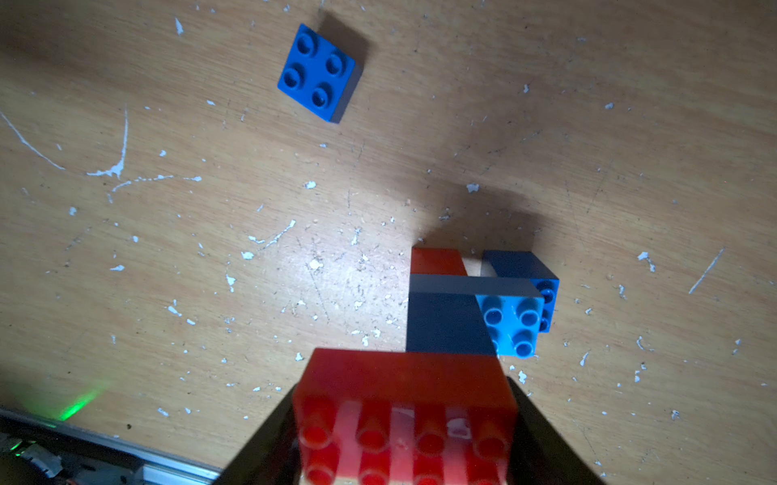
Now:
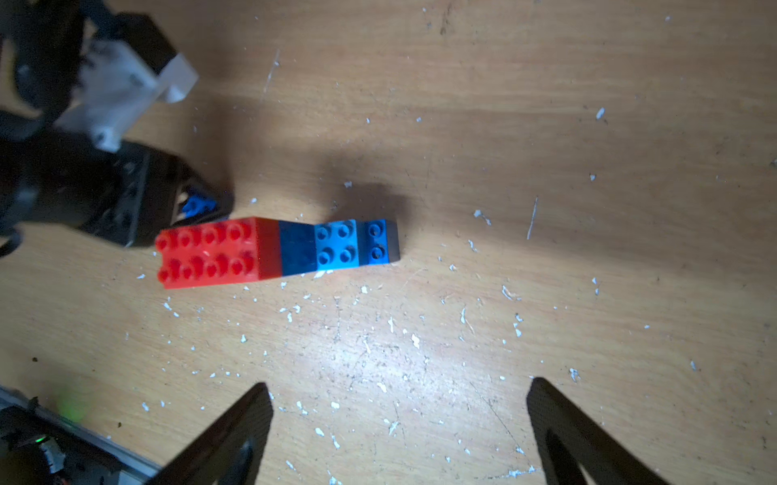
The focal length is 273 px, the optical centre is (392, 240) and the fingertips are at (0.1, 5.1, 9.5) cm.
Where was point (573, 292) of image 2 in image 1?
[711, 349]
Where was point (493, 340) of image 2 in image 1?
[608, 382]
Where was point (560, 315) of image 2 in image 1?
[687, 367]
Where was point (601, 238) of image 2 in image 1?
[771, 302]
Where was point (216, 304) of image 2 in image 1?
[254, 316]
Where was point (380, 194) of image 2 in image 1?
[519, 209]
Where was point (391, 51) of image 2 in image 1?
out of view
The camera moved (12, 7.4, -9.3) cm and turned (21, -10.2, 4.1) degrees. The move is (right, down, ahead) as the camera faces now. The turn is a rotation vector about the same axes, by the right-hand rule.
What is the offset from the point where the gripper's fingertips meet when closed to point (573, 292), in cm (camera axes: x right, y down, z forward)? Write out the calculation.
In image 1: (711, 349)
Lens distortion: small
Corrected for the turn = (711, 349) rotated by (-21, 10.2, -4.1) degrees = (1020, 521)
Parallax in x = 1020 - 573 = 447 px
Pixels from centre = 1020 - 392 = 628 px
Depth = (focal length * move right - pixels from centre * move ahead) / parallax = (273 * 12 - 628 * (-9.3)) / 447 = (3276 - (-5840.4)) / 447 = 9116.4 / 447 = 20.4 cm
Right of the camera ~ 13.5 cm
Down from the camera ~ 3.6 cm
From the fingertips = (right, down, depth) - fingertips = (13.5, 3.6, 20.4) - (0.1, 5.1, 9.5) = (13.4, -1.5, 10.9) cm
Between the fingers? no
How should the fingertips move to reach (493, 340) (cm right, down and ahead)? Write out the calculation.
In image 1: (608, 382)
Lens distortion: small
Corrected for the turn = (608, 382) rotated by (-21, 10.2, -4.1) degrees = (837, 581)
Parallax in x = 837 - 493 = 344 px
Pixels from centre = 837 - 392 = 445 px
Depth = (focal length * move right - pixels from centre * move ahead) / parallax = (273 * 12 - 445 * (-9.3)) / 344 = (3276 - (-4138.5)) / 344 = 7414.5 / 344 = 21.6 cm
Right of the camera ~ 8.0 cm
Down from the camera ~ 7.3 cm
From the fingertips = (right, down, depth) - fingertips = (8.0, 7.3, 21.6) - (0.1, 5.1, 9.5) = (7.9, 2.2, 12.1) cm
Between the fingers? no
